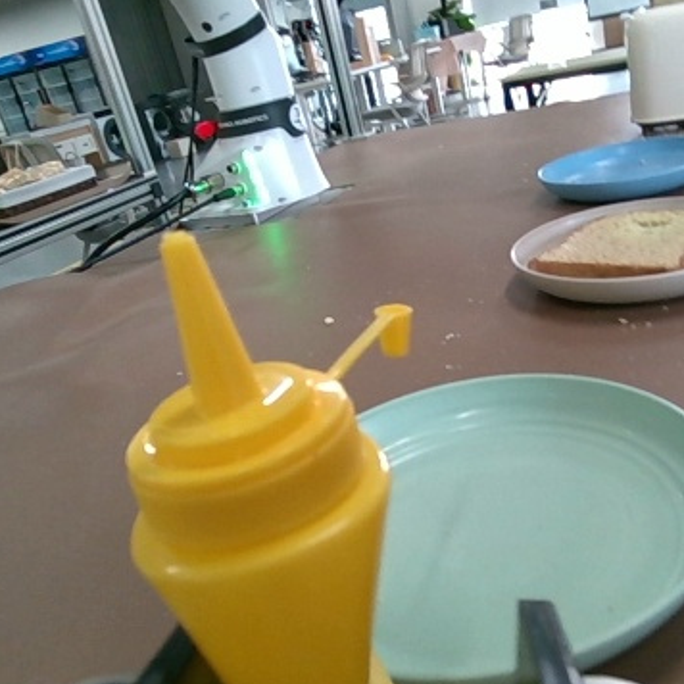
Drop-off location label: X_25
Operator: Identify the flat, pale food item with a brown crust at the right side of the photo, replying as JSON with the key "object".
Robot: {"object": "slice of bread"}
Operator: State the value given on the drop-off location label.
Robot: X_25
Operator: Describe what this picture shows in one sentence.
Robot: A yellow squeeze bottle stands in front of a pale green plate on a brown table, with a slice of bread on another plate, a blue plate and the base of a white robot arm farther back.
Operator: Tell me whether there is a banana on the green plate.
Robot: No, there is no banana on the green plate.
